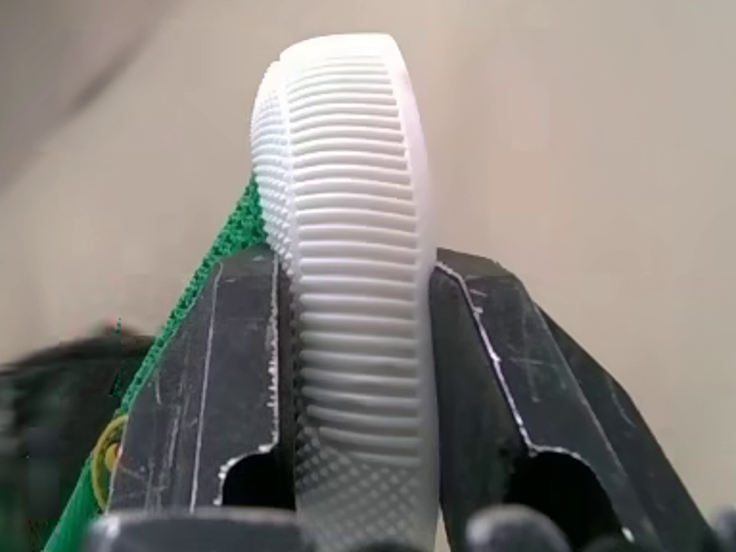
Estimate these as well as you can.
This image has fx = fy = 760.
Relative to the camera, is point (x=528, y=449) farther off than point (x=267, y=248)?
=> nope
Relative to the camera, is point (x=621, y=501) farther off than point (x=267, y=85)?
=> nope
In this picture, how far from the camera is point (x=378, y=58)? Give it in m. No need to be exact.
=> 0.09
